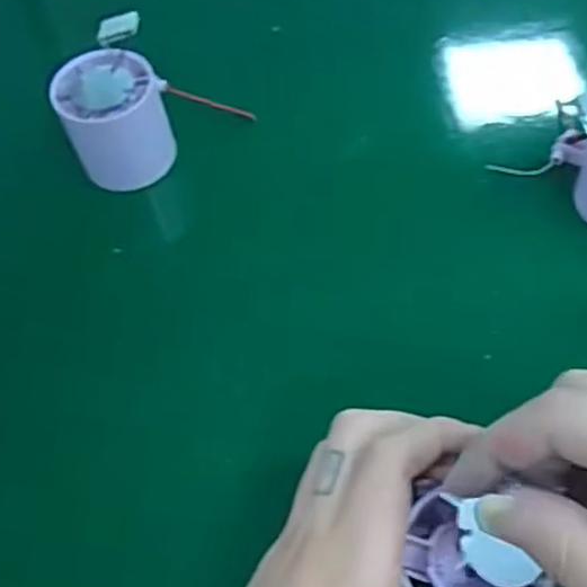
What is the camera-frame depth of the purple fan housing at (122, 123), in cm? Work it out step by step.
Edges: (112, 48), (112, 192)
True size parallel to the image plane ≈ 7.8 cm
Apparent size = 192 - 48 = 144 px
Focal length ≈ 790 px
Distance from the camera = focal length × true size / apparent size = 790 × 7.8 / 144 = 42.8 cm
